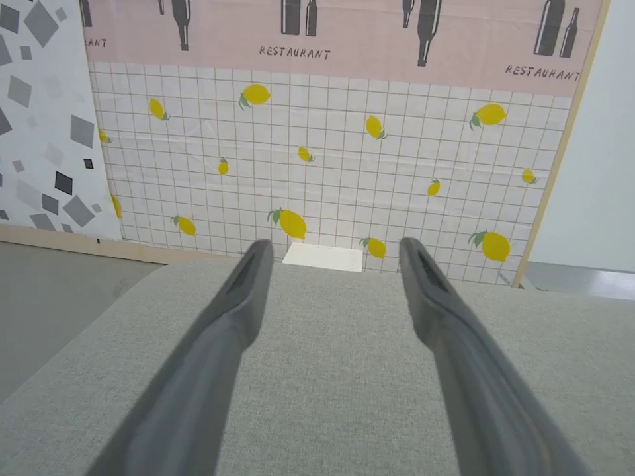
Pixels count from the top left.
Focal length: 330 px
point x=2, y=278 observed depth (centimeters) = 104
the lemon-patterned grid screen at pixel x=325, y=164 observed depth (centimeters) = 89
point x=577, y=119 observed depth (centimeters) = 91
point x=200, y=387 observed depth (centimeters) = 6
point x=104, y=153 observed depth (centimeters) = 96
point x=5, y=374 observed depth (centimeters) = 74
